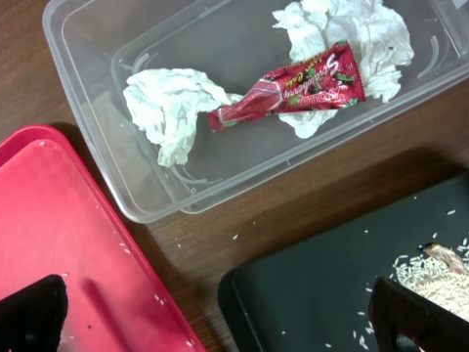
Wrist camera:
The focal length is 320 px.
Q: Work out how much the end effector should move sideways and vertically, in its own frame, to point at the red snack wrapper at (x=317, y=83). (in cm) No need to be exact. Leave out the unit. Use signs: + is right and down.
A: [+8, -3]
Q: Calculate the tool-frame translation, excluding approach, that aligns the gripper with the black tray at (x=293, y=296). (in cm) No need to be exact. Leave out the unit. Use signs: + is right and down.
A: [+7, +16]
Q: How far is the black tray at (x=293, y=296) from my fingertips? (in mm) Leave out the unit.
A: 231
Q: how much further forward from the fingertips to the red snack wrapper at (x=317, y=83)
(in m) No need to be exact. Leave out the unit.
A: 0.21
